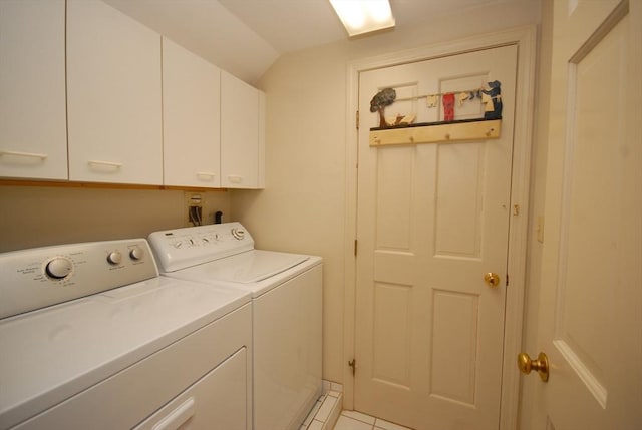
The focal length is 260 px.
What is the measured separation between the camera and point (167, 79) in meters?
1.22

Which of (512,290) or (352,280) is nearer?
(512,290)

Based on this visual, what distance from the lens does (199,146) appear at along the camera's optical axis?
1.41m

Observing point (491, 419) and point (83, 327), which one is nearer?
point (83, 327)

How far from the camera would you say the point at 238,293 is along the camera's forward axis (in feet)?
3.46

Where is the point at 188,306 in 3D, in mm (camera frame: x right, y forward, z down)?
(-460, 917, 316)

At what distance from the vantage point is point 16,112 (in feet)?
2.64

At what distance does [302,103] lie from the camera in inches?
71.2

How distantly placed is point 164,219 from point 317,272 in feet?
3.27

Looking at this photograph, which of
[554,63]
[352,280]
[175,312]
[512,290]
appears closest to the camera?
[554,63]

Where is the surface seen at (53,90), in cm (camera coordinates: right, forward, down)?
(-89, 88, -41)

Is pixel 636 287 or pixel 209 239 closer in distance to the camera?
pixel 636 287

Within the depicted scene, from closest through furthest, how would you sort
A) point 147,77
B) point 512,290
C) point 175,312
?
point 175,312 → point 147,77 → point 512,290

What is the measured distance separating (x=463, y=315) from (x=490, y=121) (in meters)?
1.05

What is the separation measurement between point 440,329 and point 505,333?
31 centimetres

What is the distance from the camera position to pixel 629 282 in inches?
15.5

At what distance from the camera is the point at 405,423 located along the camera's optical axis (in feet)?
5.32

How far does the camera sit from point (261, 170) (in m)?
1.91

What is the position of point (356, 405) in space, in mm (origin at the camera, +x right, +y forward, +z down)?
(234, 1742, 1254)

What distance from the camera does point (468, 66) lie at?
4.59 feet

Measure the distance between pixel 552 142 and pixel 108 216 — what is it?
1806mm

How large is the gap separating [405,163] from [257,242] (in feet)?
3.89

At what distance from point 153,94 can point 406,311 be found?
1.74 m
